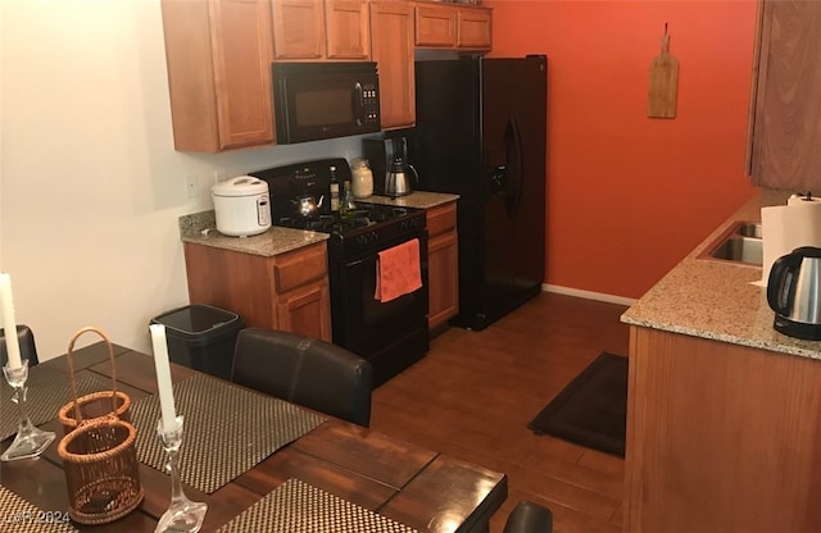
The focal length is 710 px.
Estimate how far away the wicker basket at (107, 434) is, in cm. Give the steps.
Opposite edges: (84, 327), (105, 523)
Physical size: about 37.9 cm
Size in the image = sqrt((105 - 84)^2 + (523 - 327)^2) = 197 px
Distance from the camera = focal length * physical size / size in the image = 710 * 37.9 / 197 = 136.6 cm
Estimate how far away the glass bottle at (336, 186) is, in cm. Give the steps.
Opposite edges: (333, 166), (336, 211)
Physical size: about 26.5 cm
Size in the image = sqrt((336 - 333)^2 + (211 - 166)^2) = 45 px
Distance from the camera = focal length * physical size / size in the image = 710 * 26.5 / 45 = 418.1 cm
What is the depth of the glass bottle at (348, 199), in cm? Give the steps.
Opposite edges: (348, 180), (346, 215)
Physical size: about 20.4 cm
Size in the image = sqrt((348 - 346)^2 + (215 - 180)^2) = 35 px
Distance from the camera = focal length * physical size / size in the image = 710 * 20.4 / 35 = 413.8 cm
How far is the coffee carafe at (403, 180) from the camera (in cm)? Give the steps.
Opposite edges: (399, 156), (399, 197)
Physical size: about 25.2 cm
Size in the image = 197 - 156 = 41 px
Distance from the camera = focal length * physical size / size in the image = 710 * 25.2 / 41 = 436.4 cm
